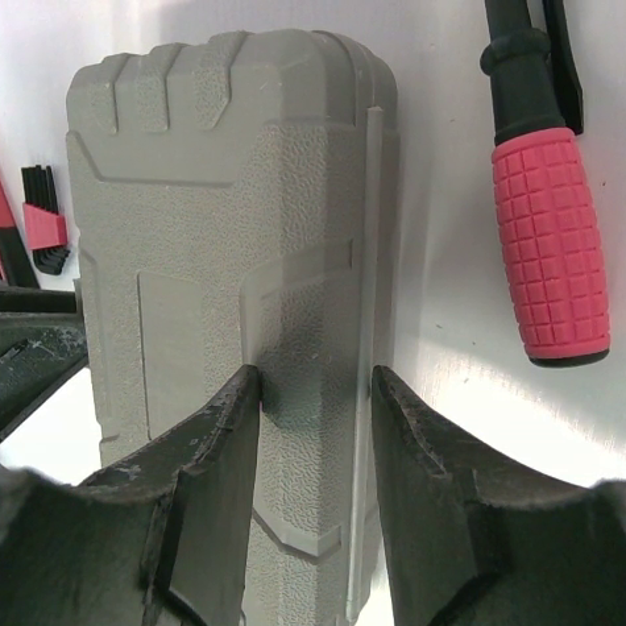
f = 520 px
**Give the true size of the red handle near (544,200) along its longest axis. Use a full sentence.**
The true length of the red handle near (544,200), not its pixel size, is 5.3 centimetres.

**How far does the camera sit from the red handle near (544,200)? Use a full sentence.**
The estimated depth of the red handle near (544,200) from the camera is 11.7 centimetres.

